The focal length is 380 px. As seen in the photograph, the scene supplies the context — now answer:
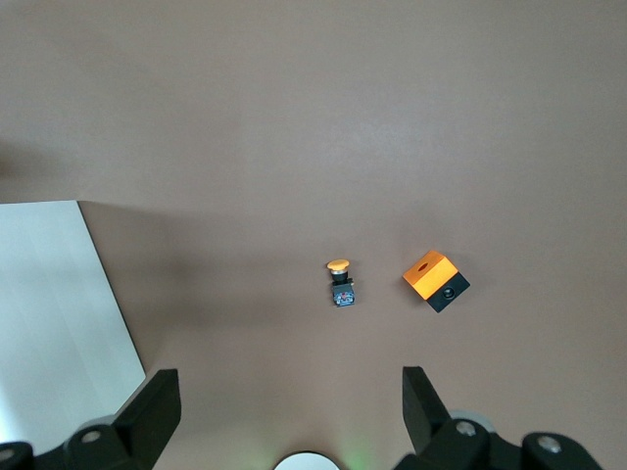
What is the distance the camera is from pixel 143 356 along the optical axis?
2.312 ft

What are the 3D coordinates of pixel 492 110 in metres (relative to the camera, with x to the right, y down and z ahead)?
(0.302, -0.216, 0.644)

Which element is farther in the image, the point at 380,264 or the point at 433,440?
the point at 380,264

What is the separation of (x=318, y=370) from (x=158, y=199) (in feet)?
1.404

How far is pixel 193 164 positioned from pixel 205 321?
0.932ft

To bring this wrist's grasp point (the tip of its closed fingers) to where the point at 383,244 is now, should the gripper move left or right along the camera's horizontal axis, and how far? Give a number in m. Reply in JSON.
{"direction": "right", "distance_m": 0.132}

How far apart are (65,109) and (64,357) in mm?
414

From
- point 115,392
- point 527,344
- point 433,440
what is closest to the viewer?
point 433,440

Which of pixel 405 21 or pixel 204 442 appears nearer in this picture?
pixel 405 21

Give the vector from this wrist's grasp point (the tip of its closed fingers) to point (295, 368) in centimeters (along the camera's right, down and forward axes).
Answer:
(-2.7, 18.8, 54.6)

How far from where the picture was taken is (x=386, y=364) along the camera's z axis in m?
0.709

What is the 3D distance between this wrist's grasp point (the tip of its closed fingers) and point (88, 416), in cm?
52.4

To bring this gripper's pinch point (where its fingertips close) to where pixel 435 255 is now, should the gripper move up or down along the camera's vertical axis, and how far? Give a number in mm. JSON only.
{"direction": "up", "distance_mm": 28}

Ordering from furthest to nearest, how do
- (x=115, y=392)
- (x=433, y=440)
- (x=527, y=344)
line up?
(x=527, y=344), (x=115, y=392), (x=433, y=440)

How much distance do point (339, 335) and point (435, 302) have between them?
0.622ft

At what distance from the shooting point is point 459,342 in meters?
0.702

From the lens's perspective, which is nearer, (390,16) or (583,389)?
(390,16)

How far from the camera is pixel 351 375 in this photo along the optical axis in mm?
712

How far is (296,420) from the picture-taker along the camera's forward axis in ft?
2.375

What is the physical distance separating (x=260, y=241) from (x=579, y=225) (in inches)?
22.46

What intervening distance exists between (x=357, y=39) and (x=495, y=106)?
0.854ft

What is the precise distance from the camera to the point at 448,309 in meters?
0.693

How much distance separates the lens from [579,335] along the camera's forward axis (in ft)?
2.294

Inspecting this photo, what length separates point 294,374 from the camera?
71.1 cm

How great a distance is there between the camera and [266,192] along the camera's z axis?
66.4 centimetres

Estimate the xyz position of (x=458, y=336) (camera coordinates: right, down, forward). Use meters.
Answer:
(0.266, 0.185, 0.700)

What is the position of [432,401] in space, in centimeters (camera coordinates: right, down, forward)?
(3.7, 5.2, 11.9)
